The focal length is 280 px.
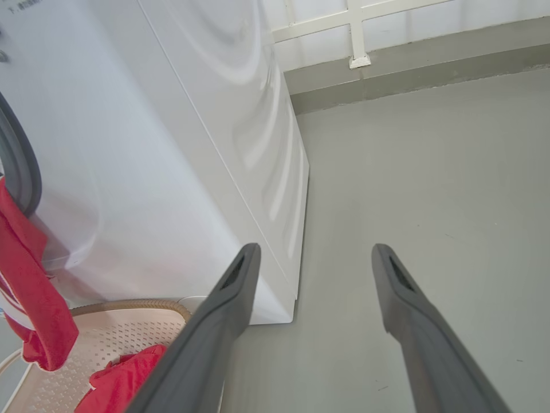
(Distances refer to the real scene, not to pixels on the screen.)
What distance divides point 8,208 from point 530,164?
0.830m

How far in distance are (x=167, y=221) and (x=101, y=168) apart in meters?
0.072

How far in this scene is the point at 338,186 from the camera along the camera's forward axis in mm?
656

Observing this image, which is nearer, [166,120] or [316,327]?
[166,120]

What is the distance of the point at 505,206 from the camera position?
469mm

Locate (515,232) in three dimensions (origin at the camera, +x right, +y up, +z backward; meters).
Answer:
(0.406, -0.043, -0.428)

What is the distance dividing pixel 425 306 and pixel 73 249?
41.8 centimetres

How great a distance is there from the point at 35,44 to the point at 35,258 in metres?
0.255

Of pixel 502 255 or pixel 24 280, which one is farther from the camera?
pixel 502 255

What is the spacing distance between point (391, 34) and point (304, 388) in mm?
1096

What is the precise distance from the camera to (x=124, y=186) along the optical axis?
262 mm

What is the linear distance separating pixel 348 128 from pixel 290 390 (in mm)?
682

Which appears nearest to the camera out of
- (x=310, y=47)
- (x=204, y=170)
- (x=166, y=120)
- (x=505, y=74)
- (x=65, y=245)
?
(x=166, y=120)

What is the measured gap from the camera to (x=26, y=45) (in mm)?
185

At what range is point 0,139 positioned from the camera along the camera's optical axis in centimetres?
26.6

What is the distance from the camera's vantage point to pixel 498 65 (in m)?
0.758

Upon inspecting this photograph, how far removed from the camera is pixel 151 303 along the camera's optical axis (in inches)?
15.83

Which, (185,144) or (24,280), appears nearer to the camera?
(185,144)

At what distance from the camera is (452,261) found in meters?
0.434

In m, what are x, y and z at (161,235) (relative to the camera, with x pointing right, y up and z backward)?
(-0.116, -0.030, -0.305)

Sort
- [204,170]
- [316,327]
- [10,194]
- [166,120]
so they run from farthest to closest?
[316,327]
[10,194]
[204,170]
[166,120]

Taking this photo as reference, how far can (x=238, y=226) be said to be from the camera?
308 millimetres

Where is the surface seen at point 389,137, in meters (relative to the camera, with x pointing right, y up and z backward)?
(0.309, 0.185, -0.729)
